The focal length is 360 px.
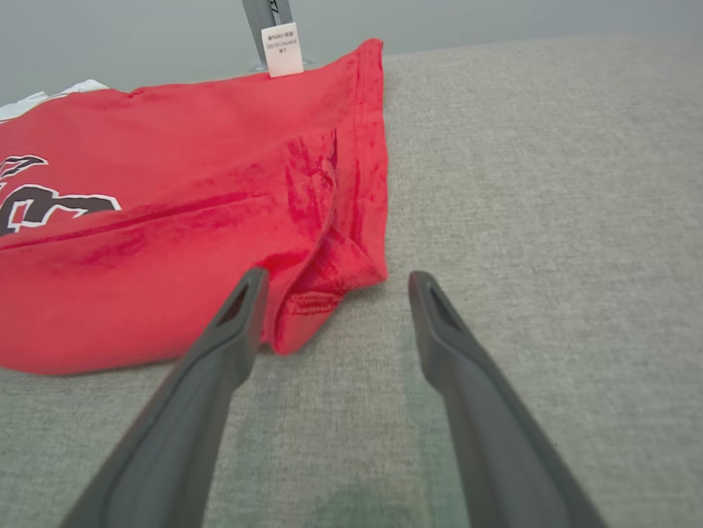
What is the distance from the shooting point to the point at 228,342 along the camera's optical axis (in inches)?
3.07

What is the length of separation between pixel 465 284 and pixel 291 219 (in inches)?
2.90

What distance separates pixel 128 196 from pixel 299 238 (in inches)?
4.16

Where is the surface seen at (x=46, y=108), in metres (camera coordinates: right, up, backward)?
(-0.236, 0.120, -0.259)

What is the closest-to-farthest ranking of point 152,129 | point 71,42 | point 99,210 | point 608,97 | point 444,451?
point 444,451, point 99,210, point 608,97, point 152,129, point 71,42

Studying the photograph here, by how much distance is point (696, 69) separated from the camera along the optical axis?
217 millimetres

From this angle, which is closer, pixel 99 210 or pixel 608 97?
pixel 99 210

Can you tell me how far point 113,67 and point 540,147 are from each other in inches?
25.97

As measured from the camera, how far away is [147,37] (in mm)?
511

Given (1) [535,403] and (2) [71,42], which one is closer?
(1) [535,403]

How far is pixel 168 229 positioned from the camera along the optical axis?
155 mm

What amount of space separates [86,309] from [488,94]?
0.780 feet

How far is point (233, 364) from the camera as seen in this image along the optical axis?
0.260 ft

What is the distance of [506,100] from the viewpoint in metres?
0.208

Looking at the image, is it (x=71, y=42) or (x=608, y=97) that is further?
(x=71, y=42)

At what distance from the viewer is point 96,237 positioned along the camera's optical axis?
154mm

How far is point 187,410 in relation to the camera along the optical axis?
0.064 meters

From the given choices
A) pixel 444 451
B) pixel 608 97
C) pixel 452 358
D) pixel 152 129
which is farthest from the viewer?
pixel 152 129

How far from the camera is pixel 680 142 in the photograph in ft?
0.570

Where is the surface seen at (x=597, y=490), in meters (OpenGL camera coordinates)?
(0.067, -0.062, -0.097)

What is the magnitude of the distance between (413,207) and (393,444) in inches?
3.82

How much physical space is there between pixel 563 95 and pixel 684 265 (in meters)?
0.123

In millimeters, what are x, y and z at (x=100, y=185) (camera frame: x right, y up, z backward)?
(-138, 43, -188)
